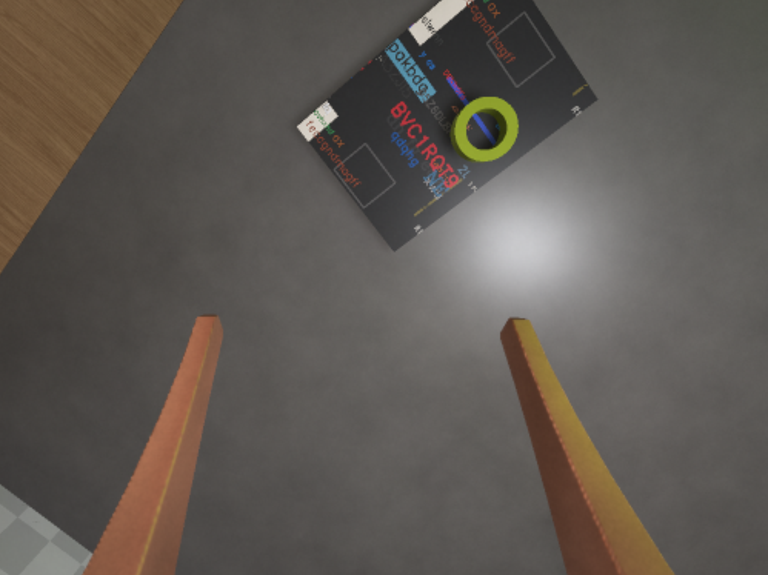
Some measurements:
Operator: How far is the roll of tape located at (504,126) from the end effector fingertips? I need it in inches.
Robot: Estimated at 10.6 in.
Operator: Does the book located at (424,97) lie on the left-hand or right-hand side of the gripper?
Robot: I'd say right.
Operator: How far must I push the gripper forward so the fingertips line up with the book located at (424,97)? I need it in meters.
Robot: Roughly 0.260 m ahead of the tips.
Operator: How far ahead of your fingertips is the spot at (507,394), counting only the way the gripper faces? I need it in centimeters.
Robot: 10.2 cm more.
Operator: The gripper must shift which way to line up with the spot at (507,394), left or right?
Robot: I'd say right.
